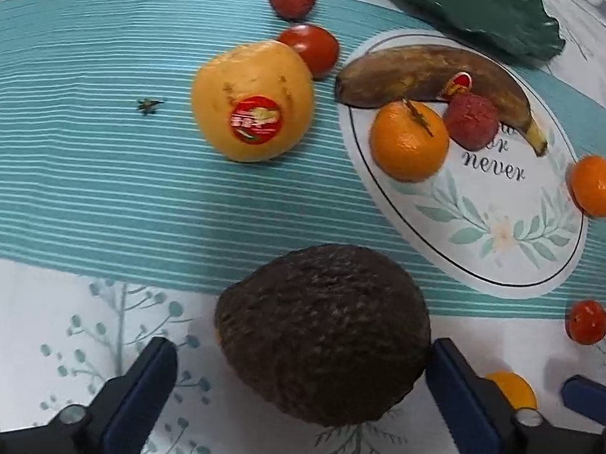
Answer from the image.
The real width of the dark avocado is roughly 60 mm.
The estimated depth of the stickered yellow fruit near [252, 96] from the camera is 122 mm.
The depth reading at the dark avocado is 93 mm.
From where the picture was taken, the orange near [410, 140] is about 152 mm away.
